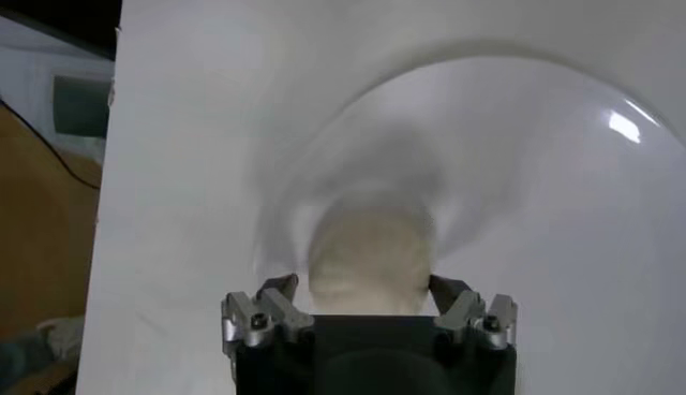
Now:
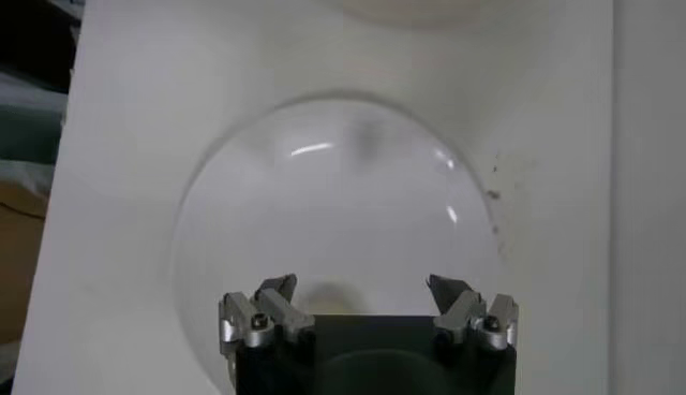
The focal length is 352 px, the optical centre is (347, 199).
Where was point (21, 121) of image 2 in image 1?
[90, 95]
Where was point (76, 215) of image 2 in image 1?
[131, 224]
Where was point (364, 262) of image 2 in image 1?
[516, 299]
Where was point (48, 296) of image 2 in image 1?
[105, 326]
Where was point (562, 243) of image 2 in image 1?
out of view
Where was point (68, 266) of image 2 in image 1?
[125, 290]
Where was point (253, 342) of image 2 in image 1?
on the gripper
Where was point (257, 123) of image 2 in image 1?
[369, 97]
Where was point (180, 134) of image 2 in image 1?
[259, 113]
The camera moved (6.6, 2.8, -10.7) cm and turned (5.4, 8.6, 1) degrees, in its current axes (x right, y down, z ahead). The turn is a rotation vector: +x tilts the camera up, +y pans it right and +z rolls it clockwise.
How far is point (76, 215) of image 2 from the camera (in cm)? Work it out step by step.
Same point in image 1: (131, 224)
Lens distortion: small
Without the rotation = (131, 224) rotated by (-5.4, -8.6, -1) degrees = (48, 267)
Shift in y = 267 - 215 = 52 px
Pixels from centre = 267 - 199 = 68 px
Depth = (focal length * move down - pixels from centre * move ahead) / shift = (352 * 2.8 - 68 * (-10.7)) / 52 = (985.6 - (-727.6)) / 52 = 1713.2 / 52 = 32.9 cm
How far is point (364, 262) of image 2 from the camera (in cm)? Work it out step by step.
Same point in image 1: (516, 299)
Lens distortion: small
Without the rotation = (516, 299) rotated by (-5.4, -8.6, -1) degrees = (461, 326)
Shift in x = 461 - 364 = 97 px
Pixels from centre = 461 - 347 = 114 px
Depth = (focal length * move right - pixels from centre * move ahead) / shift = (352 * 6.6 - 114 * (-10.7)) / 97 = (2323.2 - (-1219.8)) / 97 = 3543 / 97 = 36.5 cm
